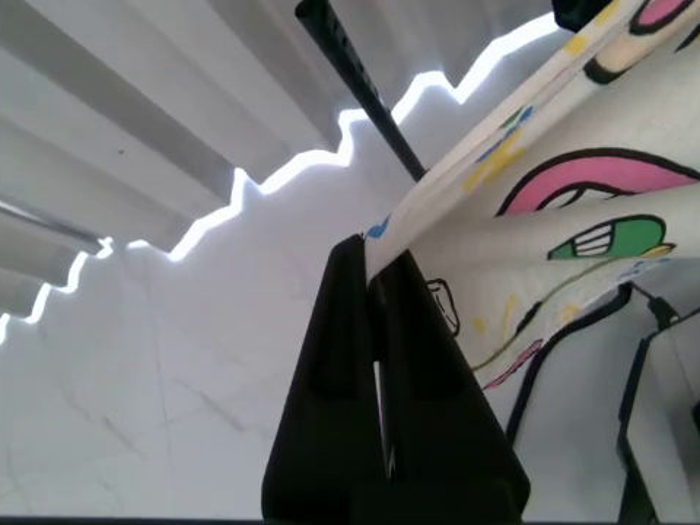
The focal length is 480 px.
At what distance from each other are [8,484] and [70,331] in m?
0.508

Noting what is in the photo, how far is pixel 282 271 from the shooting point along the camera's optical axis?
1.263 meters

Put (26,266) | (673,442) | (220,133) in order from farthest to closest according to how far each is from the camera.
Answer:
(26,266), (220,133), (673,442)

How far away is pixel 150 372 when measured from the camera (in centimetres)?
133.2

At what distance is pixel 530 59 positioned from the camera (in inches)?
45.58

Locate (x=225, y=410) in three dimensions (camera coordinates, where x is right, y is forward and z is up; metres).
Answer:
(-0.327, 1.219, -0.386)

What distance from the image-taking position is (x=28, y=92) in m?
0.870

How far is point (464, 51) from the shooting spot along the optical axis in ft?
3.690

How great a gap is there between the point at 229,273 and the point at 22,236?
2.154 ft

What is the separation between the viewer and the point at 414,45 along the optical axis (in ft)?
3.689

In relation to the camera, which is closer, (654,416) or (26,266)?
(654,416)

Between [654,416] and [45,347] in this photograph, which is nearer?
[654,416]

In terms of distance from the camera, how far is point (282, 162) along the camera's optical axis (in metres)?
1.279

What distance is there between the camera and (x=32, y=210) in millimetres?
1130

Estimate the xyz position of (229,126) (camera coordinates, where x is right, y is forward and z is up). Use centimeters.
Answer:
(-29.0, 111.9, 32.7)

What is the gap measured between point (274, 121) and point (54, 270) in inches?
37.53

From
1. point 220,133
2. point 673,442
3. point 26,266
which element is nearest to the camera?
point 673,442

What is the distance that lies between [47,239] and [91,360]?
0.399 meters

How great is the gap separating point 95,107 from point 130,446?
91.0 cm

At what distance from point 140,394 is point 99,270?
44.0 centimetres

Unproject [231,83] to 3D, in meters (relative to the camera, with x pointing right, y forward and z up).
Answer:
(-0.258, 1.010, 0.387)

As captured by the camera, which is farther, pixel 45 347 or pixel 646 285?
pixel 45 347

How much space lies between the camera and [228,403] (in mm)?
1224
